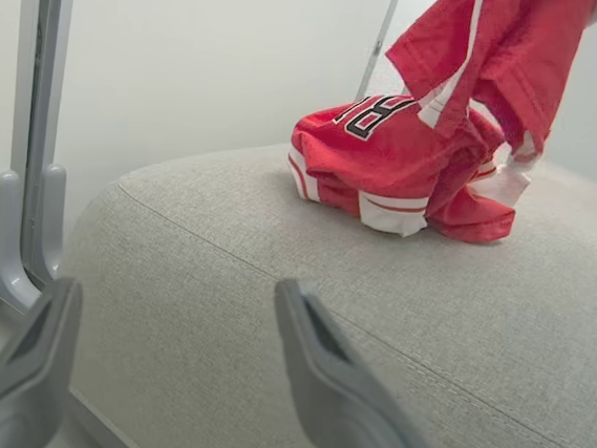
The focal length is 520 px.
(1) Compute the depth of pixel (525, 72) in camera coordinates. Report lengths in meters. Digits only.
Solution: 0.342
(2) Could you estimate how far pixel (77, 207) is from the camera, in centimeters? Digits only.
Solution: 77.5
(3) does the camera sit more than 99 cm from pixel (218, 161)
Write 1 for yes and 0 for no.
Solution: 0
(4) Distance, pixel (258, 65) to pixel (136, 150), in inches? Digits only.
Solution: 13.2
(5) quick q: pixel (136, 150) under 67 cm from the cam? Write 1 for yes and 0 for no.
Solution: 0
